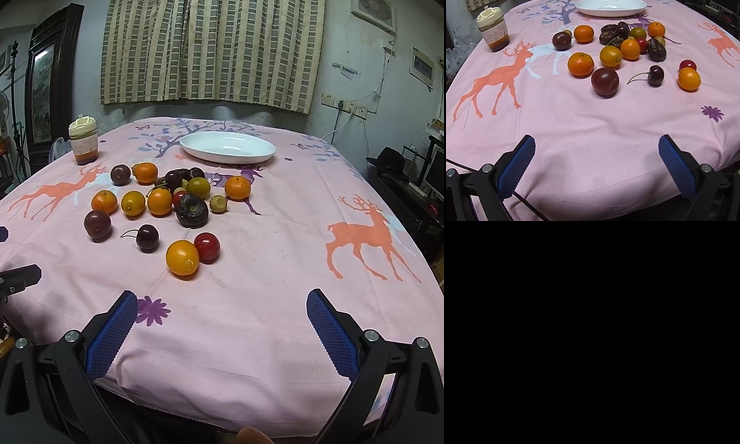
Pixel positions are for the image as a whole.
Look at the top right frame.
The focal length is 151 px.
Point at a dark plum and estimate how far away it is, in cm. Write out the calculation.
Location: (605, 81)
Edge pixels: (591, 82), (619, 82)
Apparent size = 619 - 591 = 28 px
Actual size ≈ 3.8 cm
Distance from the camera = focal length * actual size / apparent size = 151 * 3.8 / 28 = 20.5 cm
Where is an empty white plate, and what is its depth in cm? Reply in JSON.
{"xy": [611, 5], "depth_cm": 52.0}
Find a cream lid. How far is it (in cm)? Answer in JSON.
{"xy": [489, 17], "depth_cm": 28.0}
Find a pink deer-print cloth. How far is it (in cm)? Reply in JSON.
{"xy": [574, 129], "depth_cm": 17.3}
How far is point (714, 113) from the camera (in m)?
0.155
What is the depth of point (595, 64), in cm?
26.8
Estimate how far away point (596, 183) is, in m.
0.121
